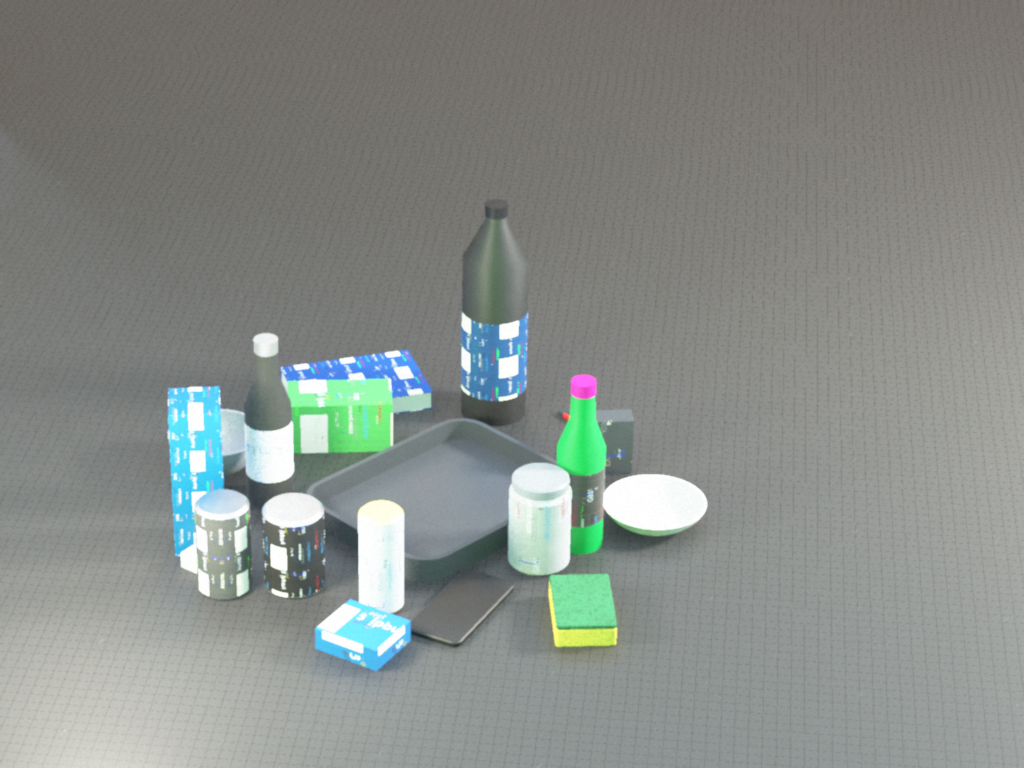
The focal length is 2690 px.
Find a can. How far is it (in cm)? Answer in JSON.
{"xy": [223, 544], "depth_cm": 320.6}
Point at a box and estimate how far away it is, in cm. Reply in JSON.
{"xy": [363, 635], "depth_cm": 313.8}
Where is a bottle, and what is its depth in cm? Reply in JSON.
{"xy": [584, 467], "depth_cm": 329.2}
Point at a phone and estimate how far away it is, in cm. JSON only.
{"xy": [461, 607], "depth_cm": 323.1}
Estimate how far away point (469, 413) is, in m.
3.634
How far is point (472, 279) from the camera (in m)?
3.534
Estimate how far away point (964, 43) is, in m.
4.869
